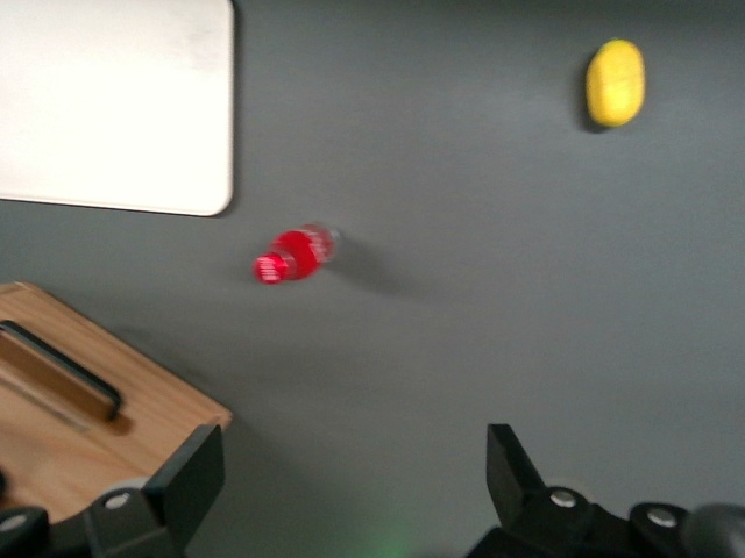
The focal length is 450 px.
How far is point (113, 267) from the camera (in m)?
0.58
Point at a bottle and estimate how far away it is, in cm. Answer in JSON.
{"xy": [293, 256], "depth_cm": 41.6}
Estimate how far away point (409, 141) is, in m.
0.53
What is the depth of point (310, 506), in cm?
63.6
